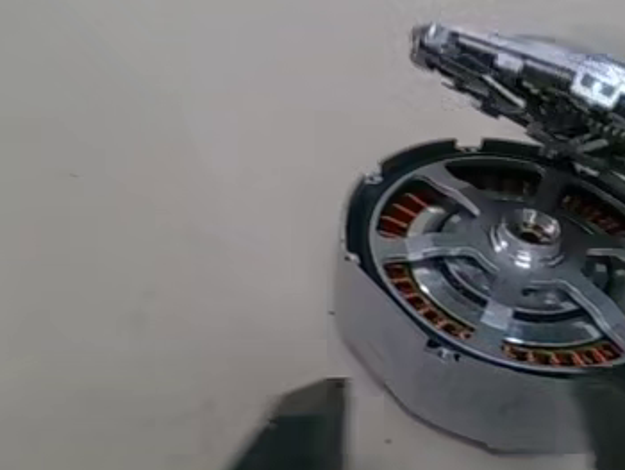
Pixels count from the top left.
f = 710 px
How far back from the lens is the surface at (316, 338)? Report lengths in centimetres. ~16.5 centimetres.
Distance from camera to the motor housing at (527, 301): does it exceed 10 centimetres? Yes.
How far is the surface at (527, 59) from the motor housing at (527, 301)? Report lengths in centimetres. ~4.9 centimetres.
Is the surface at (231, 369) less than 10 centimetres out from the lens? No.
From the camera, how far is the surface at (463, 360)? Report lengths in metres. ~0.131 metres.
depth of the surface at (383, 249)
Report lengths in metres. ~0.154 metres.
